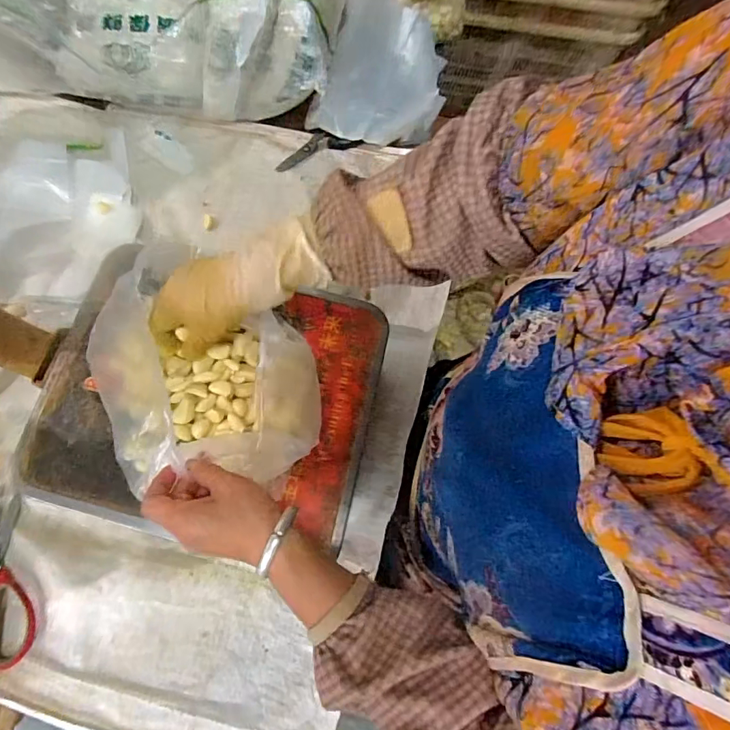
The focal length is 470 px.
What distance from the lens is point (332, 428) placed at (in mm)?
480

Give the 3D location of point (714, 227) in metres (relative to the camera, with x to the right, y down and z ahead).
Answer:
(0.147, -0.059, 0.231)

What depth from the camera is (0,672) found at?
0.42 meters

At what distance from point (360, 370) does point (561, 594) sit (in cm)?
31.7

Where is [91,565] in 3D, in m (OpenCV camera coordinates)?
(-0.297, 0.217, 0.461)

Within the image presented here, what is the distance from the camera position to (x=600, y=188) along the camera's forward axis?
0.932ft

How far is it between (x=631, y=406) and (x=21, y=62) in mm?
831

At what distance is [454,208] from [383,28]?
585 mm

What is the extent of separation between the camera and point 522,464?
0.851 feet

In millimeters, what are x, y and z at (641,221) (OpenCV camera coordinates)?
(136, -72, 265)

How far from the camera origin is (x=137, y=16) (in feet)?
2.10

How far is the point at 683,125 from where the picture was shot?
0.799ft

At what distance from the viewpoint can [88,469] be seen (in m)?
0.43

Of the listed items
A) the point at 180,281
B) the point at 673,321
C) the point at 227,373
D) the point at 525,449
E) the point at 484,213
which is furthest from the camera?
the point at 227,373

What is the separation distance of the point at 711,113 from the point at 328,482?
0.37m

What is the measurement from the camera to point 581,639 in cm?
21.5

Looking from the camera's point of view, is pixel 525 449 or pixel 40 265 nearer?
pixel 525 449

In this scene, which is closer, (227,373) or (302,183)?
(227,373)

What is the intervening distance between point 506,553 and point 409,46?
30.88 inches

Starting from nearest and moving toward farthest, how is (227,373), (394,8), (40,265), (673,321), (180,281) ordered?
1. (673,321)
2. (180,281)
3. (227,373)
4. (40,265)
5. (394,8)

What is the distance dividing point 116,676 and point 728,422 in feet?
1.82

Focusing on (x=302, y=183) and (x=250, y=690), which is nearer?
(x=250, y=690)

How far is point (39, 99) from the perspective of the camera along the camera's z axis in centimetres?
65.8
